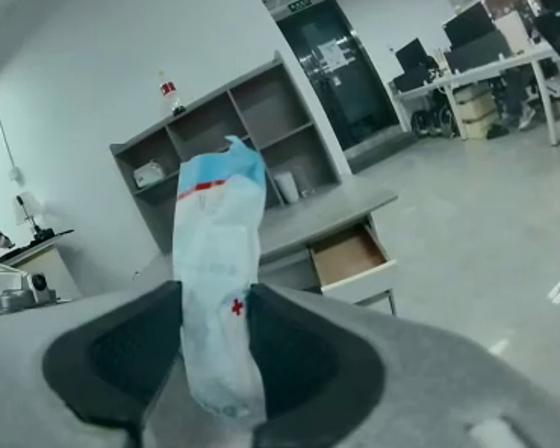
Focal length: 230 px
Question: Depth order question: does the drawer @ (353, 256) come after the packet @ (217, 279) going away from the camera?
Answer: Yes

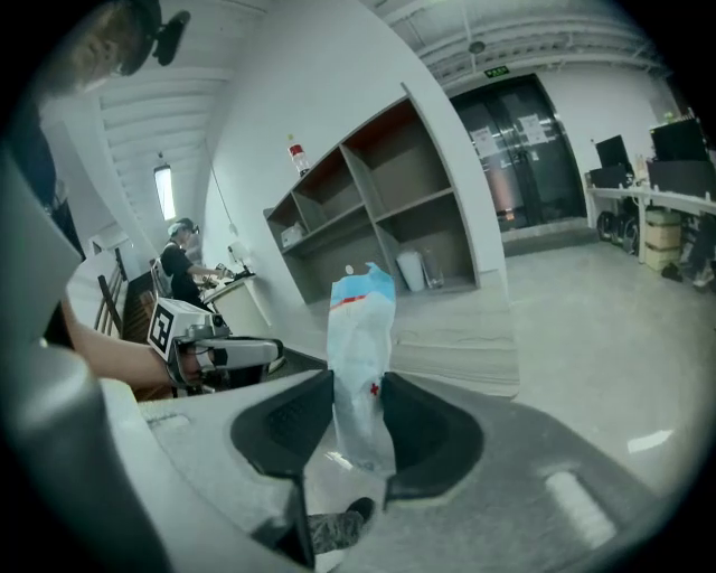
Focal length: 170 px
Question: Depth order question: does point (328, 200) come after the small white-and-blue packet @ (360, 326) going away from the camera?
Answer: Yes

